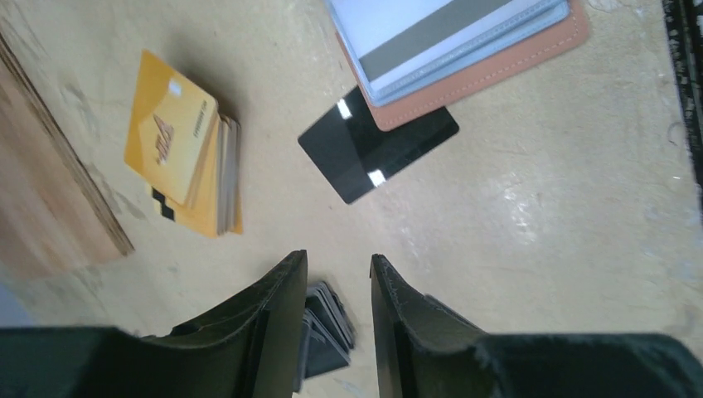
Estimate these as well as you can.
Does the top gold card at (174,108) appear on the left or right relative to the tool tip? Left
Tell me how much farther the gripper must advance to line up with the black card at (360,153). 8.3 cm
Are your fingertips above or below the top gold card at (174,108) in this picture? Below
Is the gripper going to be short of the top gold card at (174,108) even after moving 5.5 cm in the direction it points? Yes
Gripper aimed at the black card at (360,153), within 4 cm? Yes
